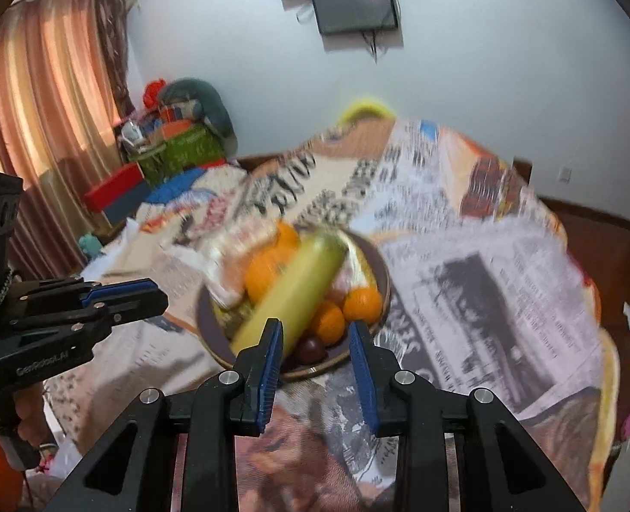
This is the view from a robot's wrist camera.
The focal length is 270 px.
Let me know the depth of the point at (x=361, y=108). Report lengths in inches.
Its depth is about 49.5 inches.
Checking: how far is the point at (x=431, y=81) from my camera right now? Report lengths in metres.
That's 1.044 metres.
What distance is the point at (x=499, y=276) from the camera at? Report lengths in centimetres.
About 23.5 centimetres.
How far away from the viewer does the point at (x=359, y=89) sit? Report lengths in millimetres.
Roughly 1206 millimetres from the viewpoint.
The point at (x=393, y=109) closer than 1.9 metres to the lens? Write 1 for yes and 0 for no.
1
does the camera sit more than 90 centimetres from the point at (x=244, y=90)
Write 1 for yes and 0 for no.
1
